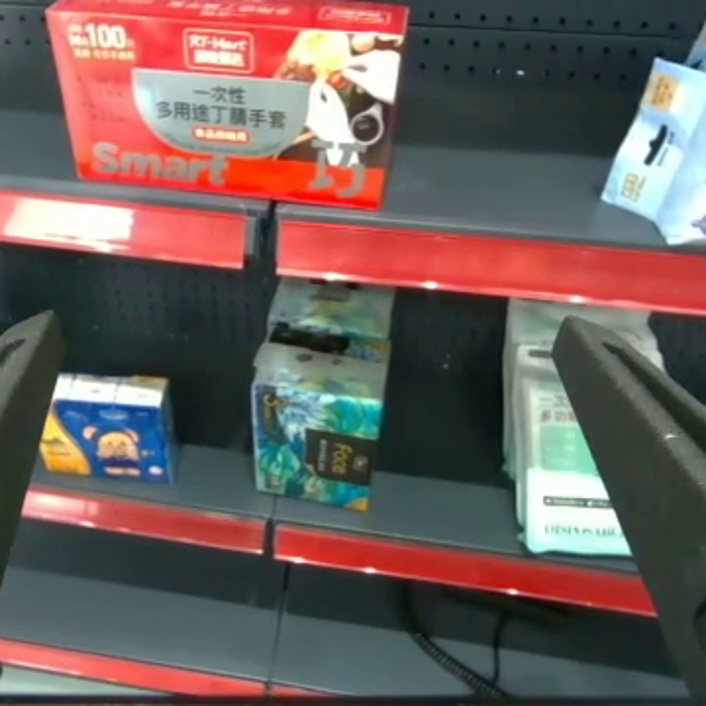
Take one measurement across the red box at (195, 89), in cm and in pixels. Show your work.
Physical span ≈ 23.4 cm
Endpoints: (59, 77), (395, 108)
Span in the image = sqrt((395 - 59)^2 + (108 - 77)^2) = 337 px
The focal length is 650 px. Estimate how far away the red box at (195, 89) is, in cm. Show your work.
Distance from the camera = focal length * physical span / span in the image = 650 * 23.4 / 337 = 45.1 cm
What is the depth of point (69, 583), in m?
1.03
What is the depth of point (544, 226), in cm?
45.4
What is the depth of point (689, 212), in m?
0.43
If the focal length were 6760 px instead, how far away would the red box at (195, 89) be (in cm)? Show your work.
Distance from the camera = focal length * physical span / span in the image = 6760 * 23.4 / 337 = 469.4 cm
